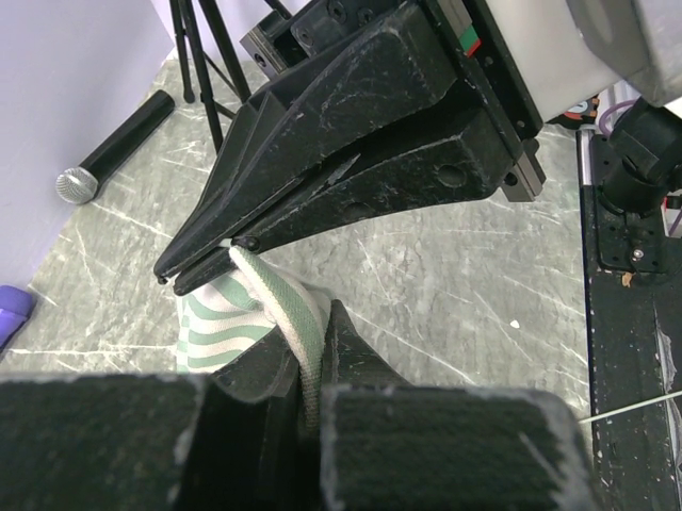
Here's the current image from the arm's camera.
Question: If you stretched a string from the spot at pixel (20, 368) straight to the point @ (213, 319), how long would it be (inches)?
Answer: 19.1 in

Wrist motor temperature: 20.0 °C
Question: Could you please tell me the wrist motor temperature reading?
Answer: The wrist motor temperature is 20.0 °C.

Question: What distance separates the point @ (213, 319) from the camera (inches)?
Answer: 7.0 in

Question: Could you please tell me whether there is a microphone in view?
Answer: Yes, there is.

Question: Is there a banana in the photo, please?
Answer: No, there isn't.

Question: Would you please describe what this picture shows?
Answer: Two black robotic grippers hold a green and white striped cloth above a grey marbled surface, with a microphone and a purple object off to the left.

